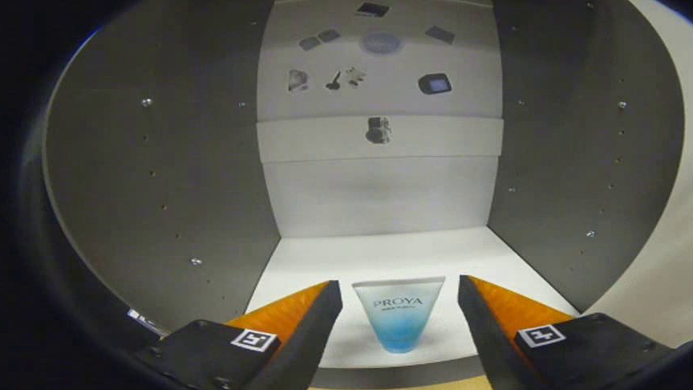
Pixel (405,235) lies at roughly 43.6 cm from the camera.
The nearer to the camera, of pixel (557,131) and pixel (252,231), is pixel (557,131).
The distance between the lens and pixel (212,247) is 23.6 cm.
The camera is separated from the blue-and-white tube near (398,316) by 15.4 cm.
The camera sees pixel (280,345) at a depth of 8.0 cm.
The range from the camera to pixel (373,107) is 36.8 cm.
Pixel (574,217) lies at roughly 20.1 cm from the camera.
